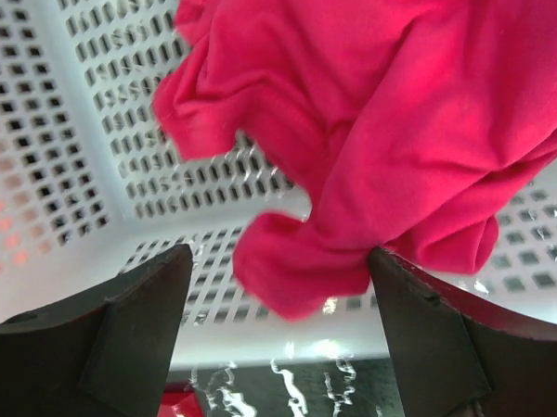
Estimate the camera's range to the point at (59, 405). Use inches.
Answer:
roughly 2.6 in
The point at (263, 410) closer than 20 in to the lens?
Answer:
yes
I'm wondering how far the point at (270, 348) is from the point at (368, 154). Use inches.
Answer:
roughly 3.4 in
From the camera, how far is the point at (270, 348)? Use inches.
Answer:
roughly 5.7 in
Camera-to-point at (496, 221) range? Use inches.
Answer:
roughly 5.7 in
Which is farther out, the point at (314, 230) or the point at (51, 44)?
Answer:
the point at (51, 44)
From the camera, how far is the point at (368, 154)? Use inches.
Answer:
roughly 5.5 in
